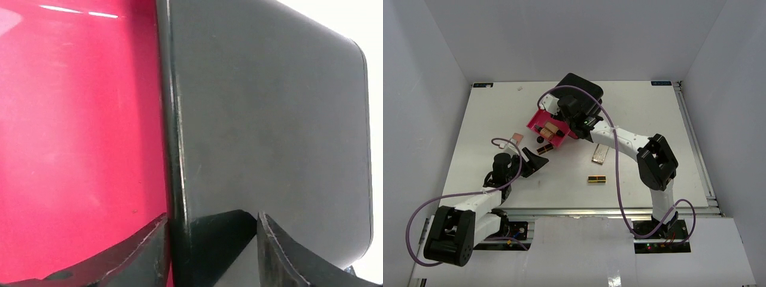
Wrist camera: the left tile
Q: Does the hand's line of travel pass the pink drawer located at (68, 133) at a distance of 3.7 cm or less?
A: nope
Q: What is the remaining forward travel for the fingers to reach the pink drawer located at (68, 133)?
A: 3.8 cm
